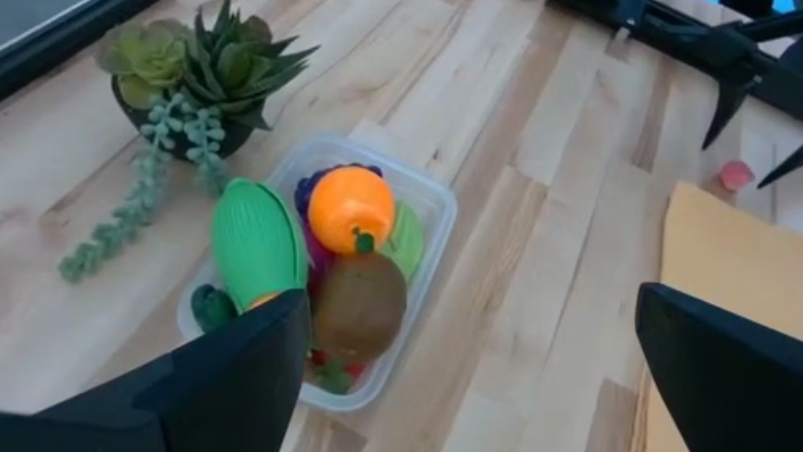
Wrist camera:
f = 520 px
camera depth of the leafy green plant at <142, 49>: 338 millimetres
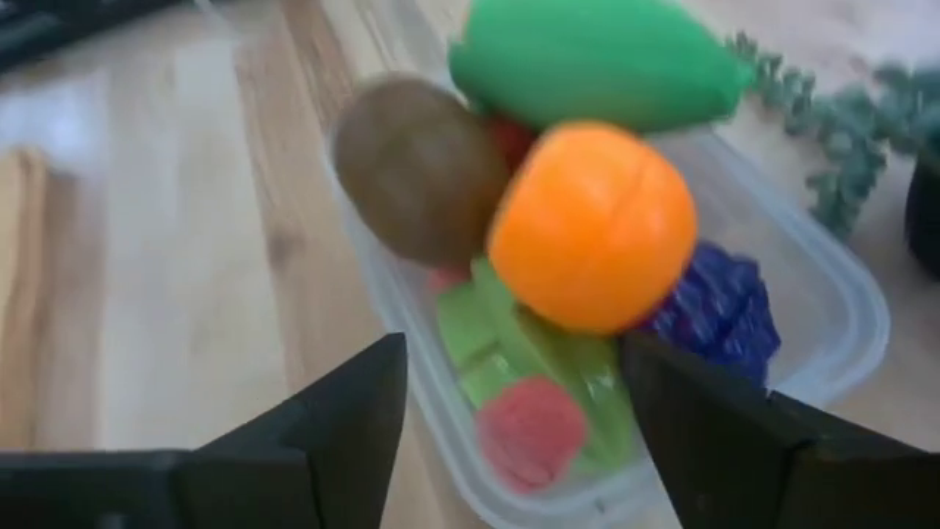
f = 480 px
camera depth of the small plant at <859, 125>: 156 millimetres
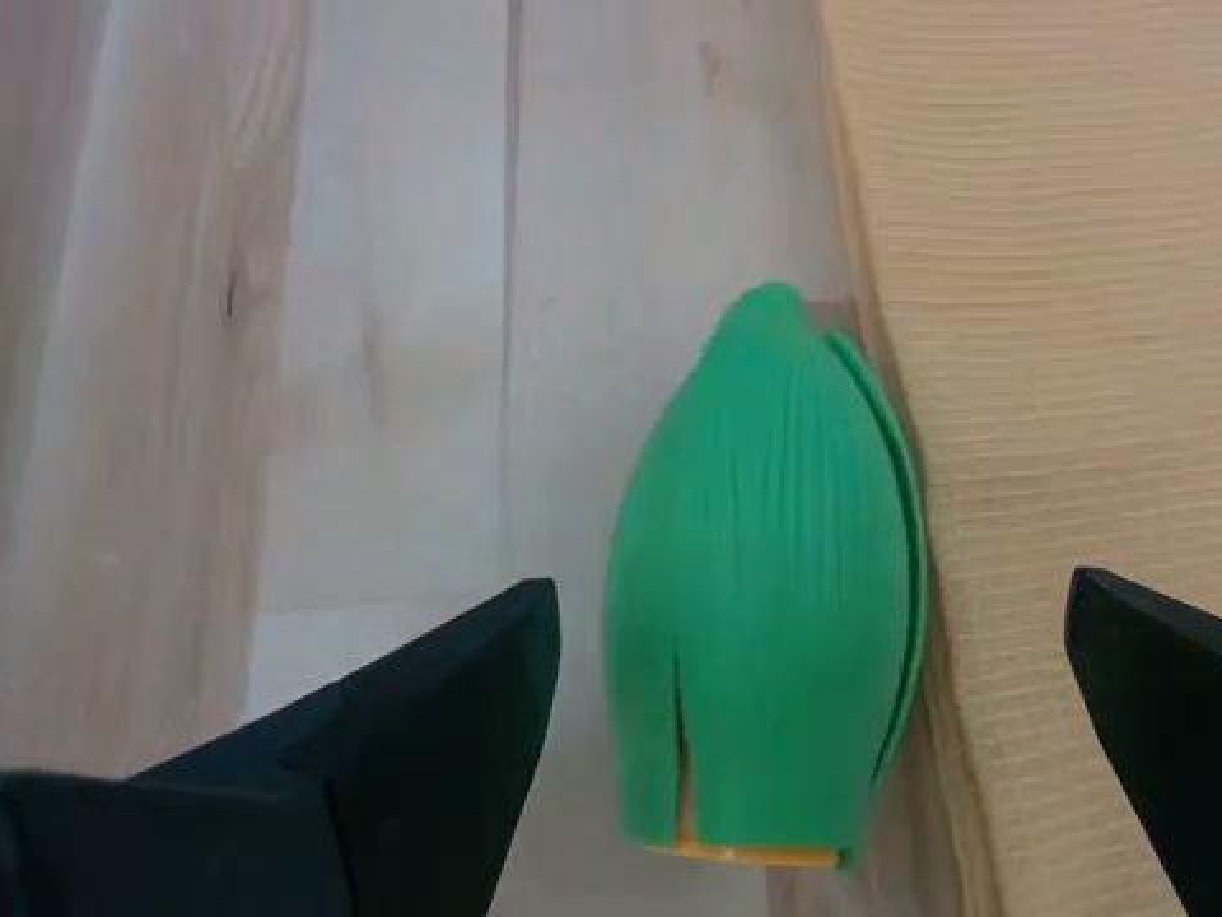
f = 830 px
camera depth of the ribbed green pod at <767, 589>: 109 millimetres
